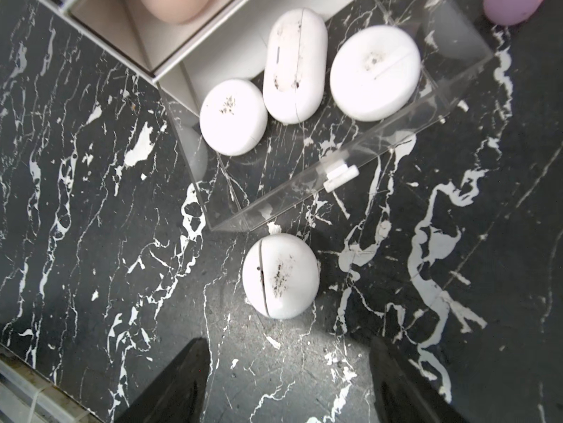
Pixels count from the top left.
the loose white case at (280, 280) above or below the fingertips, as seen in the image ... above
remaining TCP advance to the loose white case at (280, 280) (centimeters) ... 4.7
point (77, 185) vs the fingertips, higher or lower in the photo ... higher
